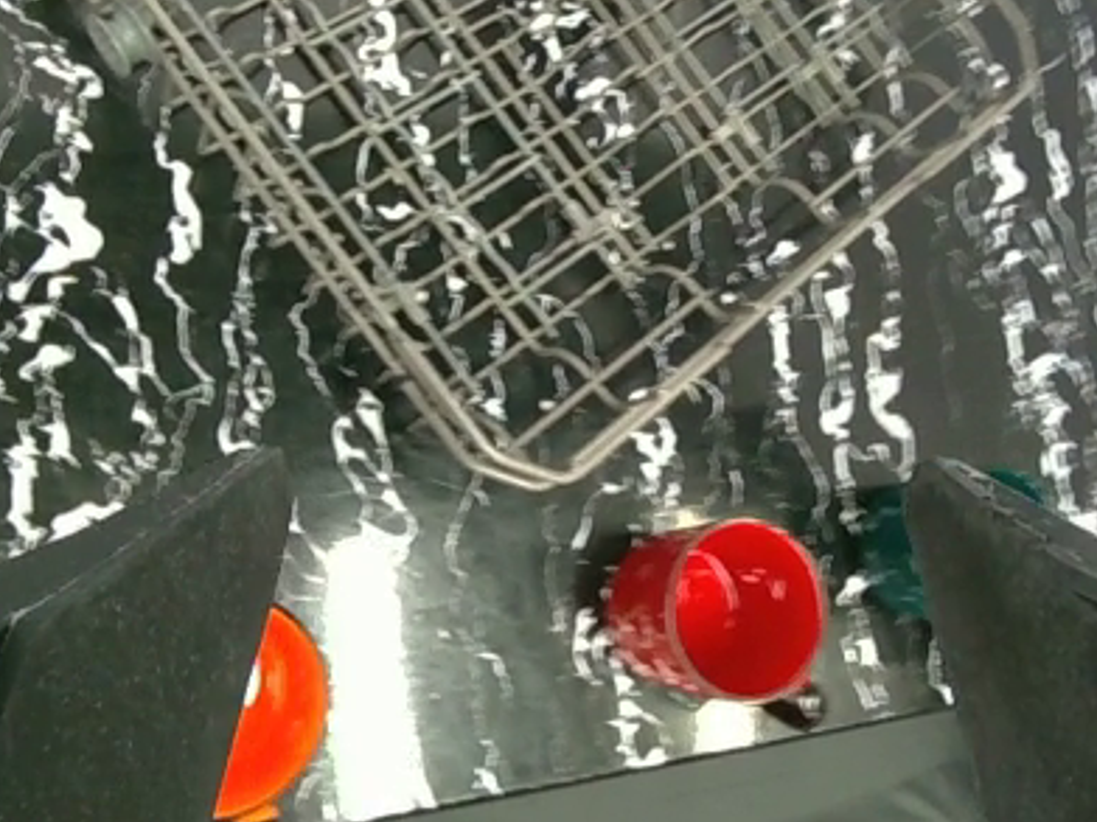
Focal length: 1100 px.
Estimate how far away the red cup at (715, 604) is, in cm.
56.5
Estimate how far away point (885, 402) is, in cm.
69.7
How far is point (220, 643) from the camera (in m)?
0.12
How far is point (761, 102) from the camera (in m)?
0.70
